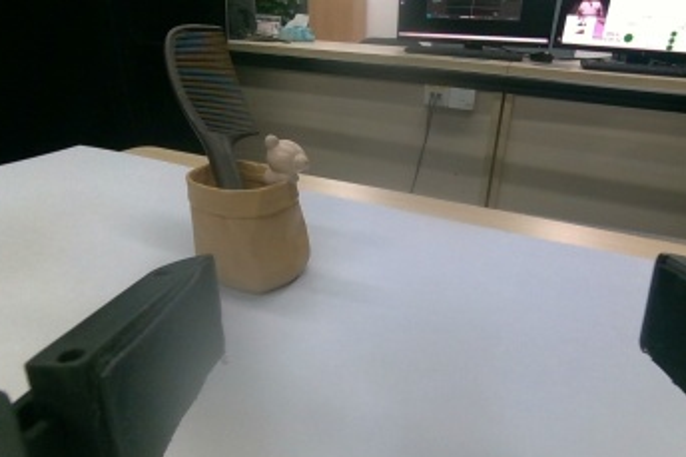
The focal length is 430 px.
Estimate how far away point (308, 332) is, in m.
0.28
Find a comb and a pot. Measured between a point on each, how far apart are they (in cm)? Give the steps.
Comb: at (208, 96), depth ≈ 33.3 cm
Pot: at (250, 234), depth ≈ 29.2 cm
Difference in the image plane ≈ 11.6 cm
Depth difference = 33.3 - 29.2 = 4.1 cm
Straight-line distance = √(difference in the image plane² + depth difference²) = √(11.6² + 4.1²) = 12.3 cm
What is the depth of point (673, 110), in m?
1.14
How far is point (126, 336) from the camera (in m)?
0.06
